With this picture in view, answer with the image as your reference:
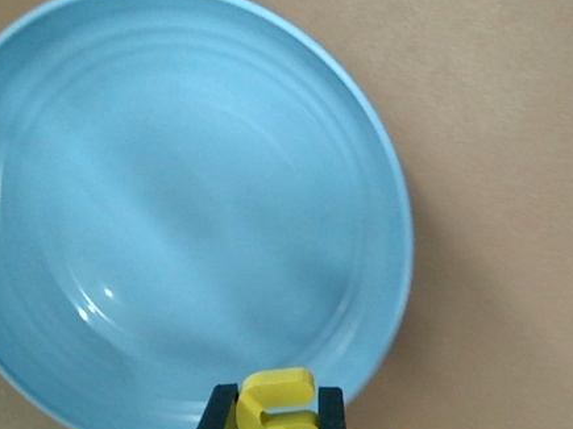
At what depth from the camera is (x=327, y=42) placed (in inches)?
7.91

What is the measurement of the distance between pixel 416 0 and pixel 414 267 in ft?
0.351

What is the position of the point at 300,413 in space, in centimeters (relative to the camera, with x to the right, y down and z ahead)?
(0.5, 6.2, 15.8)

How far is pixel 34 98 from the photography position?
208 mm

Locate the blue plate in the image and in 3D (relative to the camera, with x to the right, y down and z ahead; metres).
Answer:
[146,192], at (-0.059, -0.009, 0.218)

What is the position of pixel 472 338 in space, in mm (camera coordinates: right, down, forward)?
(82, 55, 220)

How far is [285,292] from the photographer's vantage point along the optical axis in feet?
0.723

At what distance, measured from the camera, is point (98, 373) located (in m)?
0.236

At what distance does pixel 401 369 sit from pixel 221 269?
0.303 feet

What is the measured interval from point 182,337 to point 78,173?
3.34 inches

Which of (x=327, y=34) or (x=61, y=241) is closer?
(x=327, y=34)

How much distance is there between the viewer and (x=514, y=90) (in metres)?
0.194

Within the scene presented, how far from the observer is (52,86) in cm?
20.7

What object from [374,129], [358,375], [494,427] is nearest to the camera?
[374,129]

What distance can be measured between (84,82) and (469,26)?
0.498 ft

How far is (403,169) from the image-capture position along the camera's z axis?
0.680 feet

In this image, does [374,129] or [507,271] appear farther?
[507,271]

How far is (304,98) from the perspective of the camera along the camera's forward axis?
0.640 feet
